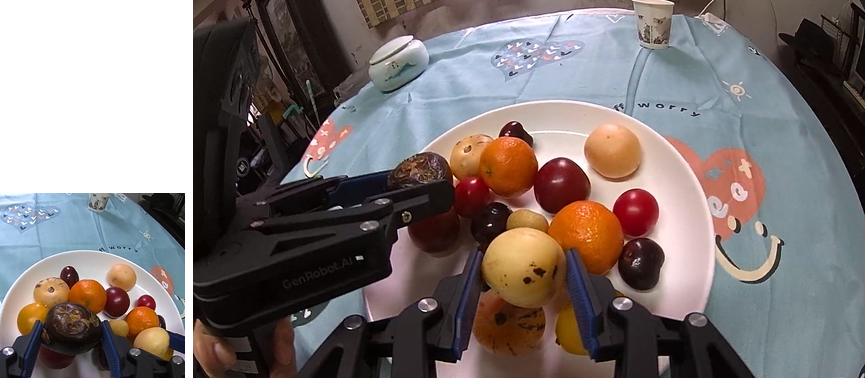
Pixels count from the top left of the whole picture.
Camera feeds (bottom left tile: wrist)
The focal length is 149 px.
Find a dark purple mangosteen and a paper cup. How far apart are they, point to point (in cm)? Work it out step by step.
Dark purple mangosteen: pixel (73, 327), depth ≈ 10.4 cm
Paper cup: pixel (99, 198), depth ≈ 37.9 cm
Difference in the image plane ≈ 29.7 cm
Depth difference = 37.9 - 10.4 = 27.5 cm
Distance = √(difference in the image plane² + depth difference²) = √(29.7² + 27.5²) = 40.5 cm
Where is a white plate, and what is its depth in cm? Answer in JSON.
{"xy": [13, 301], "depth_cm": 16.9}
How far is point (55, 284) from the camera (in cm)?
18.1
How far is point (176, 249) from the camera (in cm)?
33.5
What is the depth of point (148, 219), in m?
0.424
